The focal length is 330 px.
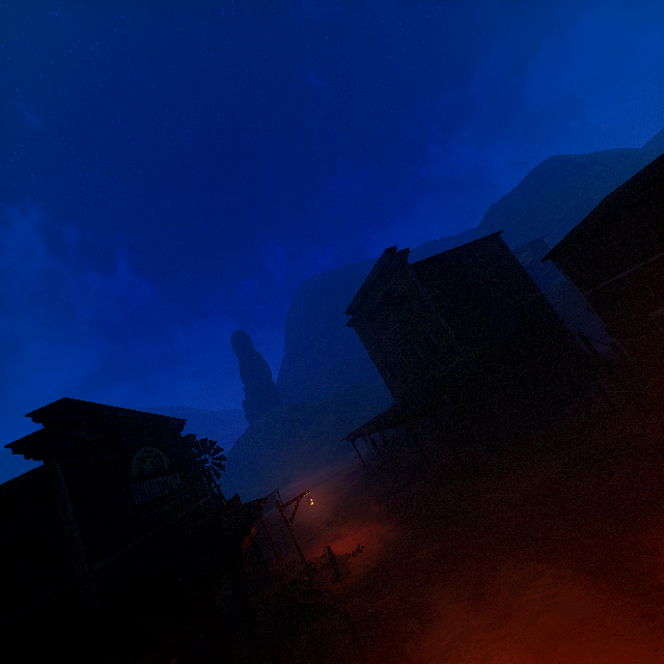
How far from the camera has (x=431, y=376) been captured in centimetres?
2167

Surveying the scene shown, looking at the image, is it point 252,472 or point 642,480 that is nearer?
point 642,480

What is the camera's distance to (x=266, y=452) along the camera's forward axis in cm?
6838

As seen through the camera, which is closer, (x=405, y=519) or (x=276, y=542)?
(x=405, y=519)

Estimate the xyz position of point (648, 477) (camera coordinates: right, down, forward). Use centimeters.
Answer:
(872, 401, 913)

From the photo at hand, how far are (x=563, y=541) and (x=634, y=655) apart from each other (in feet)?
11.5

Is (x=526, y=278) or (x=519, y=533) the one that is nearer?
(x=519, y=533)

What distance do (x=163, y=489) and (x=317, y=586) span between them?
7.28m

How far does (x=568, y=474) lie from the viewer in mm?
11523

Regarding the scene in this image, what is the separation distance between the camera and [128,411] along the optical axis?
1120 cm

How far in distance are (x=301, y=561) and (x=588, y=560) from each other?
13.5 metres

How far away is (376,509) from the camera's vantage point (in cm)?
1872

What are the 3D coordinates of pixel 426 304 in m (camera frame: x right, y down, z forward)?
(5.56, -1.61, 19.45)

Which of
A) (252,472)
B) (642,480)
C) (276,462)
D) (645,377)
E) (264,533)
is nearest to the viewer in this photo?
(642,480)

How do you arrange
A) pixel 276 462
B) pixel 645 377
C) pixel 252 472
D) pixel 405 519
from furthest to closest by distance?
pixel 252 472, pixel 276 462, pixel 405 519, pixel 645 377

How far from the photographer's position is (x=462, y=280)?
20312 mm

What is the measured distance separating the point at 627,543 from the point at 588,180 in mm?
89621

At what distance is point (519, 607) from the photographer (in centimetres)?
728

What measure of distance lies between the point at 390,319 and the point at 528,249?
1546 inches

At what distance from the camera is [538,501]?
35.6 ft

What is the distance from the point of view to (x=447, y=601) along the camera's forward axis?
8625 mm

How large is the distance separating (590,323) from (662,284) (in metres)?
24.3

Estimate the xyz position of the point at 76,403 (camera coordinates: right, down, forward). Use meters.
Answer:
(-6.64, 1.85, 8.62)
